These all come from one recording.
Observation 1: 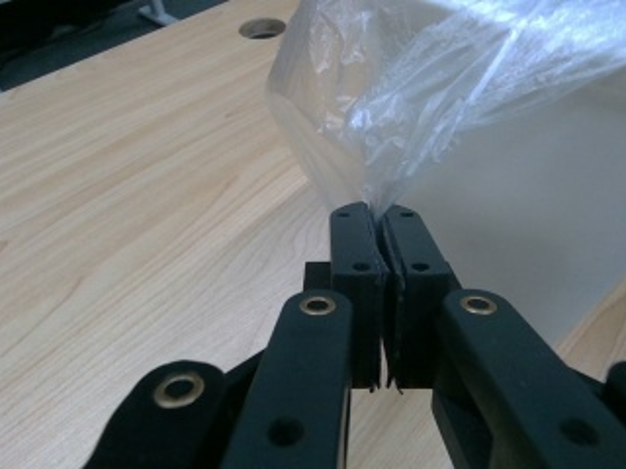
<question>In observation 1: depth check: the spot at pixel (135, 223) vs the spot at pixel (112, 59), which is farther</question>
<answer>spot at pixel (112, 59)</answer>
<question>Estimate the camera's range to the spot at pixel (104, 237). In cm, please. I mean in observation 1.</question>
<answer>26.6</answer>
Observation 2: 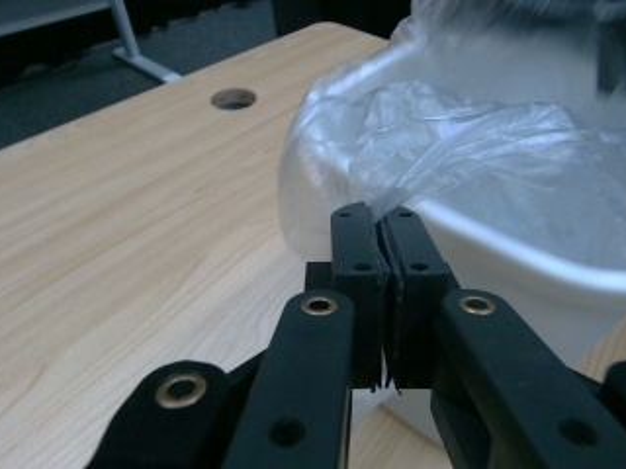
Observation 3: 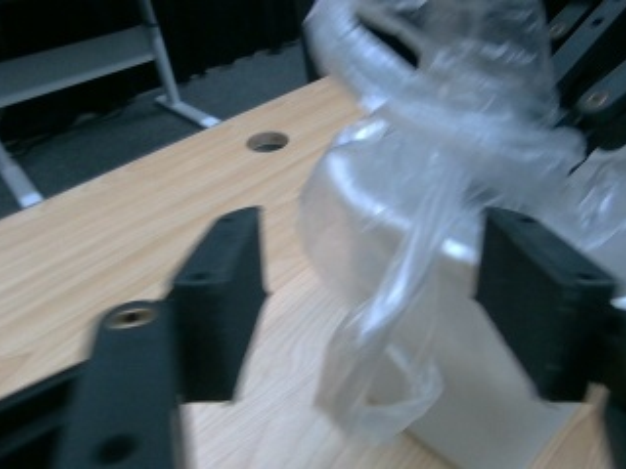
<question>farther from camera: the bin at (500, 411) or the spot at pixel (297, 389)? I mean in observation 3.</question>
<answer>spot at pixel (297, 389)</answer>
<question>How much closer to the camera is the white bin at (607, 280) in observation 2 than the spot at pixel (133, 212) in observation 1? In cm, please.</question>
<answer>18.7</answer>
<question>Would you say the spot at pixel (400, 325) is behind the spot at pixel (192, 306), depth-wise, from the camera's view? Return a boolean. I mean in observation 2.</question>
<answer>False</answer>
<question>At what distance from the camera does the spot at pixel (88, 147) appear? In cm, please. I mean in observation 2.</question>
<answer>40.2</answer>
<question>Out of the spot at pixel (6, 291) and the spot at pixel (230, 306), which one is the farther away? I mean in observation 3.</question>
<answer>spot at pixel (6, 291)</answer>
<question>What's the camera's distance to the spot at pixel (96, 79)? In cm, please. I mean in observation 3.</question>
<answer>198.4</answer>
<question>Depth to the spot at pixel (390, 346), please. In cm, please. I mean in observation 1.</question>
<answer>8.6</answer>
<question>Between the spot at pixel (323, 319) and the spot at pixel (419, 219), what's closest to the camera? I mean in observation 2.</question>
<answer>spot at pixel (323, 319)</answer>
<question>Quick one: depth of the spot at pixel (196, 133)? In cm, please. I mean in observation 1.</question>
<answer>32.9</answer>
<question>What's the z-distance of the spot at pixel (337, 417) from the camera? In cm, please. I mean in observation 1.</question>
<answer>5.2</answer>
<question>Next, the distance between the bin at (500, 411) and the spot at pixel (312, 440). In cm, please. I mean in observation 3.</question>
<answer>11.2</answer>
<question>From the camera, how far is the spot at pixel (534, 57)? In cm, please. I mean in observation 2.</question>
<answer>17.7</answer>
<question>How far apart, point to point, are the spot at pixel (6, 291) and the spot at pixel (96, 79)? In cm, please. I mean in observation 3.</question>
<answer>196.0</answer>
